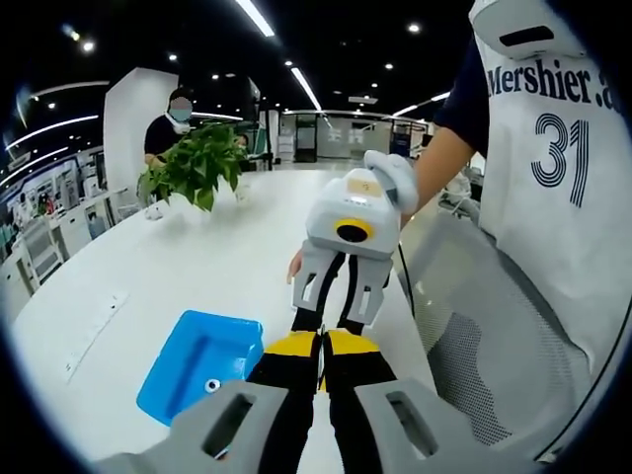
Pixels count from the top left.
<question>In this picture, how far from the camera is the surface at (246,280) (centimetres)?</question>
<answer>39.3</answer>
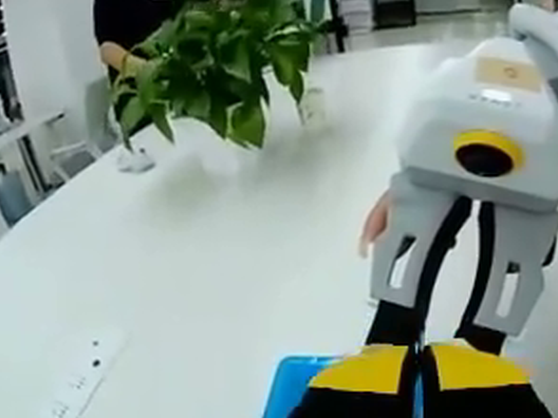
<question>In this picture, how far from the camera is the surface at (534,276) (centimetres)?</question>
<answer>15.1</answer>
